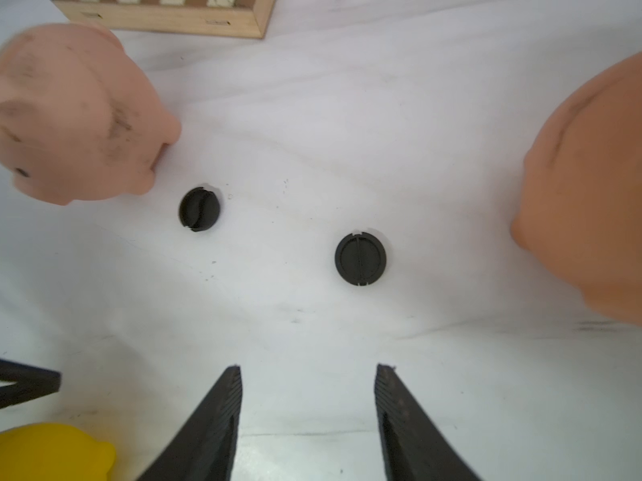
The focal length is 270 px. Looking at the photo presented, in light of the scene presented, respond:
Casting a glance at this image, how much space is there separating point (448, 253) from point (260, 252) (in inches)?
5.36

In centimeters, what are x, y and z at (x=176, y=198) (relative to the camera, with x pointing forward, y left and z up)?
(22.6, 12.7, 3.4)

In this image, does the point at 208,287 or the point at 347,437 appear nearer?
the point at 347,437

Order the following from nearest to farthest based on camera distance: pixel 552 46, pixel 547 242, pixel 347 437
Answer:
pixel 547 242
pixel 347 437
pixel 552 46

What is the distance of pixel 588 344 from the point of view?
0.174 metres

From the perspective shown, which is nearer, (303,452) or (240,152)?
(303,452)

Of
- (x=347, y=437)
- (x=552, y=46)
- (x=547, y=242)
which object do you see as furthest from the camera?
(x=552, y=46)

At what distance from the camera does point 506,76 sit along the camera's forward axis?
20.9cm

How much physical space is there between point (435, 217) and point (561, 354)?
0.344 ft

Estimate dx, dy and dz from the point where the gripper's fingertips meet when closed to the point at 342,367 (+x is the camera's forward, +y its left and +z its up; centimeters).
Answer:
(9.1, -1.9, -3.3)

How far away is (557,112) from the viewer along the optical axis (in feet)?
0.483

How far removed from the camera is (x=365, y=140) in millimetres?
214

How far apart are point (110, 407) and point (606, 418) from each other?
1.070 ft

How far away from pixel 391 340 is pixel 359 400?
0.138 feet

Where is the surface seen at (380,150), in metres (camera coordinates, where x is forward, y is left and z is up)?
(0.211, -0.046, 0.066)

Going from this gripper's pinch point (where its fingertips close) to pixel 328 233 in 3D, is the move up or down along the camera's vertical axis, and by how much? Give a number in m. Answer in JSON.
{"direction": "up", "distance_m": 0.053}

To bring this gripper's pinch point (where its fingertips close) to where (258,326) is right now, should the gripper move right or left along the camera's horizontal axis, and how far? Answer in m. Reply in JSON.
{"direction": "left", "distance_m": 0.042}

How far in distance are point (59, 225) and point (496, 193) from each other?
0.369 m

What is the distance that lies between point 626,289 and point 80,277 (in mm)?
354

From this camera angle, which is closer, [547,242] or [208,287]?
[547,242]

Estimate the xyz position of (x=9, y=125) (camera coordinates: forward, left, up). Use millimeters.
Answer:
(132, 166, 57)

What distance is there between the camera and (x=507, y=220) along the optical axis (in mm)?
191

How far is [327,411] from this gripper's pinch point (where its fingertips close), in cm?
10.5

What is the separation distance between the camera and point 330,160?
0.705 feet

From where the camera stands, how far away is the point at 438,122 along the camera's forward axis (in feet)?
0.687

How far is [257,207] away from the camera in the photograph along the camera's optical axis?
21.5cm

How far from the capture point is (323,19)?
0.786 ft
